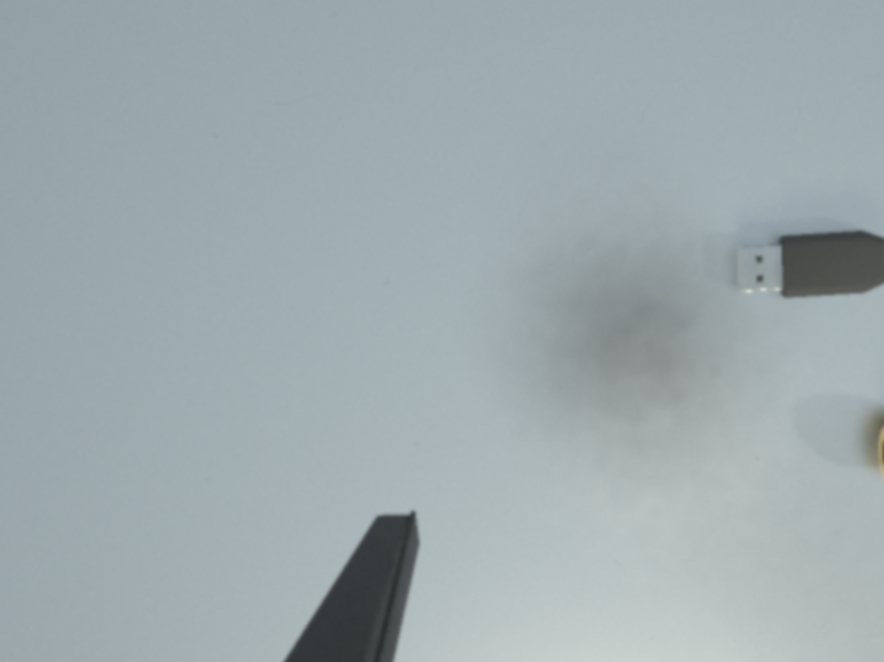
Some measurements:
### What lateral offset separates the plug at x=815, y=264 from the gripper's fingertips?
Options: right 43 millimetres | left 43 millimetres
right 43 millimetres

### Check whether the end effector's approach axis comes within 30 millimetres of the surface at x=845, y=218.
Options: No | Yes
No

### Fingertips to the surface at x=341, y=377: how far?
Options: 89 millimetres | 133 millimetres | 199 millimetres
199 millimetres

